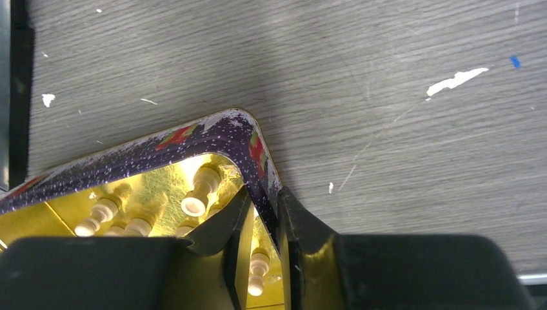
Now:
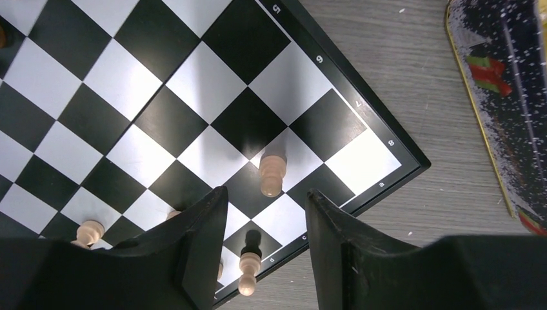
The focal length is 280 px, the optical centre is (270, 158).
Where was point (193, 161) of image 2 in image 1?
out of view
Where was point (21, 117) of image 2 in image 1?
out of view
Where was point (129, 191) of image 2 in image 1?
out of view
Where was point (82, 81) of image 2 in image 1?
out of view
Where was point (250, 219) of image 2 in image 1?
out of view
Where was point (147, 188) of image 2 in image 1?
out of view
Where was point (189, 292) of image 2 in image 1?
on the gripper
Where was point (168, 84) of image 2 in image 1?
out of view
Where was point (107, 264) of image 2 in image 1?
on the gripper
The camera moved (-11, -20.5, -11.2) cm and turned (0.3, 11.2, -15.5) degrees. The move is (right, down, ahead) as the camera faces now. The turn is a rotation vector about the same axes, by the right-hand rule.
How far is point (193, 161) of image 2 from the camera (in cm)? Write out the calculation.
Same point in image 1: out of view, so can't triangulate
Depth by eye: about 16.9 cm
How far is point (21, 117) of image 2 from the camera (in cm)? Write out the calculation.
Same point in image 1: out of view, so can't triangulate
Depth by eye: about 16.1 cm
